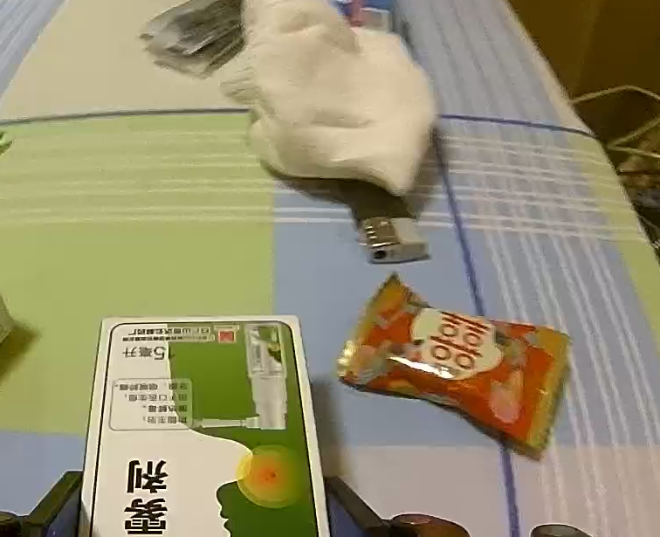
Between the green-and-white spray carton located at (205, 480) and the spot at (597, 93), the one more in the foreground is the green-and-white spray carton located at (205, 480).
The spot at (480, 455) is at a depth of 19.6 centimeters.
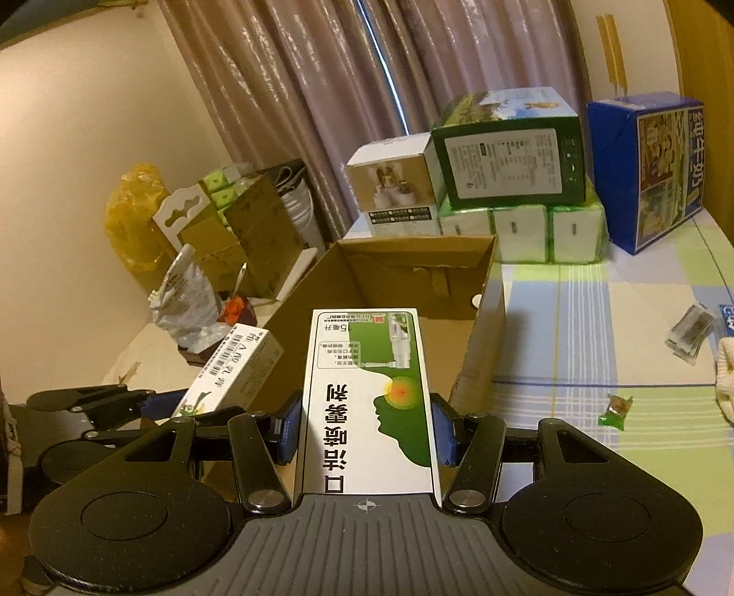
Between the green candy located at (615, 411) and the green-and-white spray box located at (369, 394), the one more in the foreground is the green-and-white spray box.
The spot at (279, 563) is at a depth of 4.1 centimeters.
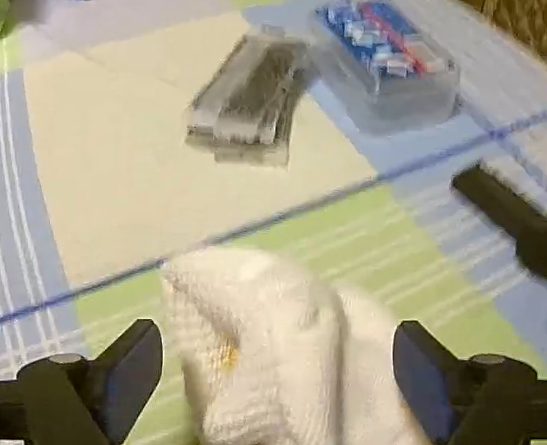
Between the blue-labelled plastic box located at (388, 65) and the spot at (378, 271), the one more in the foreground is the spot at (378, 271).
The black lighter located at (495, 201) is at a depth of 25.4 centimeters.
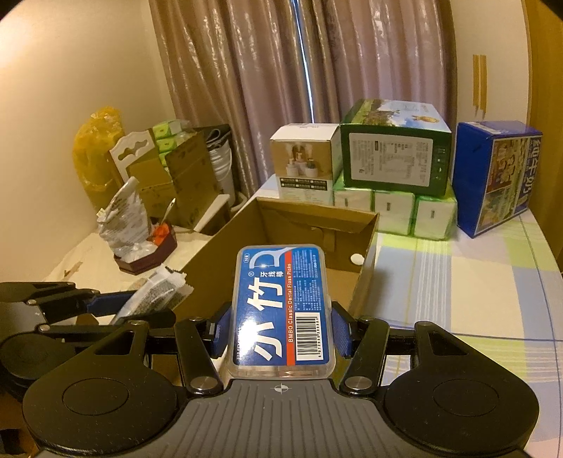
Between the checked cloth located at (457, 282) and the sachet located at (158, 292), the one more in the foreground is the sachet.
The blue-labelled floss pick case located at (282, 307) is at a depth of 12.5 centimeters.
